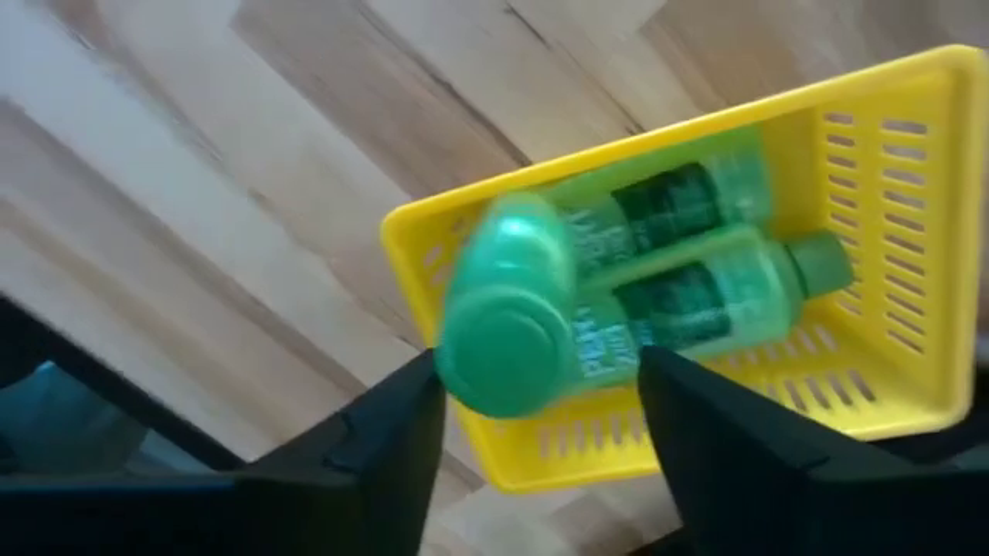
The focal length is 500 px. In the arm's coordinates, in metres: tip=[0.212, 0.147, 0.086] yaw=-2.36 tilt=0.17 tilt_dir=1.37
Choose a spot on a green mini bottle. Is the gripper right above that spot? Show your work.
Green mini bottle: at (510, 332)
Spot straight below the gripper: (568, 215)
Offset right in the image ≈ -0.007 m
Offset up in the image ≈ 0.018 m (measured in the arm's xy plane; from this camera angle, the point appears below the landing spot)
Image right, in the arm's axes = (cos(yaw), sin(yaw)) = (cos(-2.36), sin(-2.36)) = (-0.710, -0.704)
Image up, in the arm's axes = (-sin(yaw), cos(yaw)) = (0.704, -0.710)
Move = offset right · image right + offset up · image up = -0.007 · (-0.710, -0.704) + 0.018 · (0.704, -0.710) = (0.018, -0.008) m
Goal = tip + move = (0.212, 0.147) + (0.018, -0.008) = (0.230, 0.139) m
Length of the move = √(0.018² + (-0.008)²) = 0.01970 m
Lined up (within 0.02 m)? 0.01970 < 0.02, so yes
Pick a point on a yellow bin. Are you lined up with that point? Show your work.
Yellow bin: at (866, 107)
Spot straight below the gripper: (568, 215)
Offset right in the image ≈ 0.083 m
Offset up in the image ≈ 0.047 m
Image right, in the arm's axes = (cos(yaw), sin(yaw)) = (cos(-2.36), sin(-2.36)) = (-0.710, -0.704)
Image up, in the arm's axes = (-sin(yaw), cos(yaw)) = (0.704, -0.710)
Move = offset right · image right + offset up · image up = 0.083 · (-0.710, -0.704) + 0.047 · (0.704, -0.710) = (-0.026, -0.092) m
Goal = tip + move = (0.212, 0.147) + (-0.026, -0.092) = (0.186, 0.055) m
Length of the move = √((-0.026)² + (-0.092)²) = 0.096 m
Lined up (within 0.02 m)? 0.096 ≥ 0.02, so no
